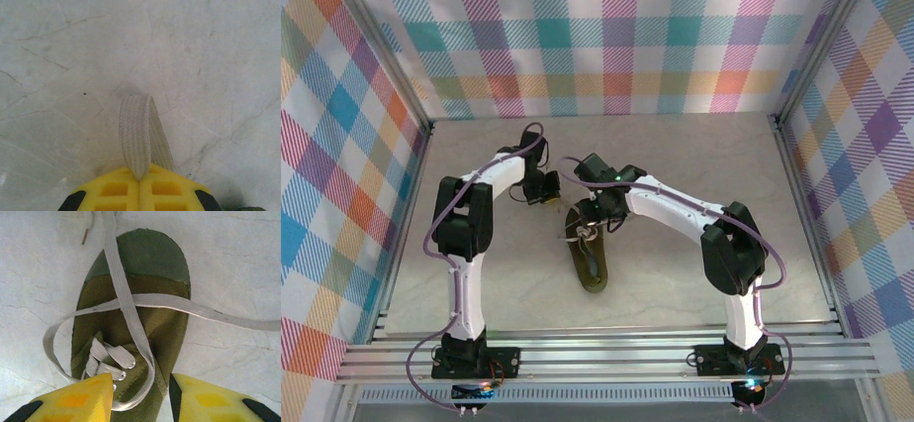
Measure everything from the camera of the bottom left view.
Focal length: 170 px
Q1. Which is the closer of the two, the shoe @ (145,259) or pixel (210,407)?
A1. Pixel (210,407).

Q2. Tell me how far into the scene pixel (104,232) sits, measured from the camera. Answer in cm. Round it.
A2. 18 cm.

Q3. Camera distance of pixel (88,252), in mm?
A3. 182 mm.

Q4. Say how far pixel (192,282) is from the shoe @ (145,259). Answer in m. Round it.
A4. 0.06 m.

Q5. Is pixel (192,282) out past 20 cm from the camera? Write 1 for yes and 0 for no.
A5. 0

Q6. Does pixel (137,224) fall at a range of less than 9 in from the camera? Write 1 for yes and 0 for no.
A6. 1

